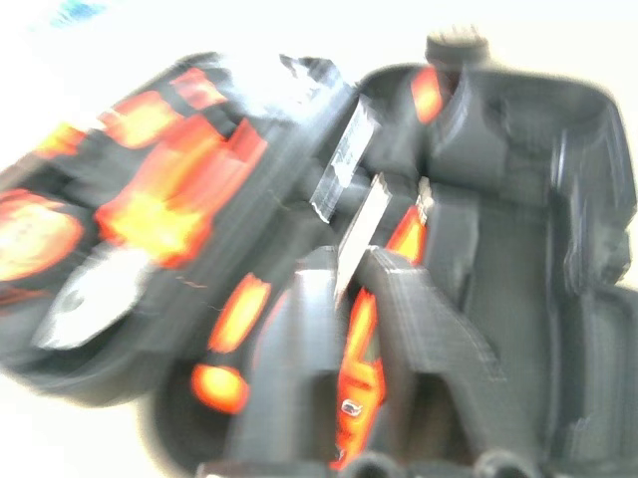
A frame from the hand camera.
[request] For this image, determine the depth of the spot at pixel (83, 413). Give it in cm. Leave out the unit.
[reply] 15.2
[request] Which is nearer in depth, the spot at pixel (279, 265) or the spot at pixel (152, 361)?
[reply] spot at pixel (152, 361)
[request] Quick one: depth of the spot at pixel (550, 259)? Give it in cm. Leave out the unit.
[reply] 15.8
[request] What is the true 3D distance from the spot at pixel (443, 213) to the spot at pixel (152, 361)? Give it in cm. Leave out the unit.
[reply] 12.2
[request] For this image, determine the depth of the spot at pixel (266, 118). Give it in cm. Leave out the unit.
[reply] 19.6
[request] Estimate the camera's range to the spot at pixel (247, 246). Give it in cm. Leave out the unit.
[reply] 15.9
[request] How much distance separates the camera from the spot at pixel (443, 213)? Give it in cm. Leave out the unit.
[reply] 16.0
